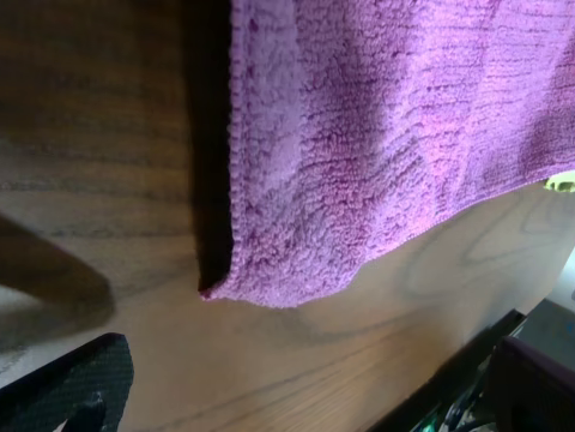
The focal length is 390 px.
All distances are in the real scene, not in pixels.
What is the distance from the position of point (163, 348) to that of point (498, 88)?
201 mm

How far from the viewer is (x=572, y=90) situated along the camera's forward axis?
241mm

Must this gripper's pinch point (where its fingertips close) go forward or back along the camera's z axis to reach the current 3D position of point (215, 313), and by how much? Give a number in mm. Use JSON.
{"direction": "forward", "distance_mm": 37}

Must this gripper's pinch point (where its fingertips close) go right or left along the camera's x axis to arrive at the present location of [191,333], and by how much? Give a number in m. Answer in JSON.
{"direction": "left", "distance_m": 0.035}

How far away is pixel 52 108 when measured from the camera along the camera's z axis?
7.7 cm

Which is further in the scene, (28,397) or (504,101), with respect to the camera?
(504,101)

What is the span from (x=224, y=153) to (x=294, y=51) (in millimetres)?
32

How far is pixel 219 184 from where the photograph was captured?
0.111 meters

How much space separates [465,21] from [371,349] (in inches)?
7.30

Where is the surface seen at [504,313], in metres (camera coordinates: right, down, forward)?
(0.302, 0.136, 0.523)

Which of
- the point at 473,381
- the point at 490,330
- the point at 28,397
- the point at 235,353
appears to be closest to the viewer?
the point at 28,397

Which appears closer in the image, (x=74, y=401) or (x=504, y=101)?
(x=74, y=401)

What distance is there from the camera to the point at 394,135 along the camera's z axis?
0.139 metres

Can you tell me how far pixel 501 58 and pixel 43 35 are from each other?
19.5 centimetres

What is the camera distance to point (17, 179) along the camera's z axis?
0.258 ft

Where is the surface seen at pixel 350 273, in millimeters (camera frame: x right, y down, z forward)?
(22, 20, 137)

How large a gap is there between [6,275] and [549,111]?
289mm

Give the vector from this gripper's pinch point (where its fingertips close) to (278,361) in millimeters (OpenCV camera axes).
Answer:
(-7, 31, 77)

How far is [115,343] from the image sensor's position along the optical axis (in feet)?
0.299

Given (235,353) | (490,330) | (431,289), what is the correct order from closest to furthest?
(235,353) → (431,289) → (490,330)

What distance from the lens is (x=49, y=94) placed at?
0.076m

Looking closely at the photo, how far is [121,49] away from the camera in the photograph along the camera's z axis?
3.18 inches

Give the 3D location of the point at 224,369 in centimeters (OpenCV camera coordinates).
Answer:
(-2.4, 5.8, 14.8)

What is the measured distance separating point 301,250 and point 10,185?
69 mm

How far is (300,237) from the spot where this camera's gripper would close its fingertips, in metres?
0.032

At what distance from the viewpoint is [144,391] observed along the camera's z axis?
0.125m

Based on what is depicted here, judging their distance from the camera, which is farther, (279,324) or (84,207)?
(279,324)
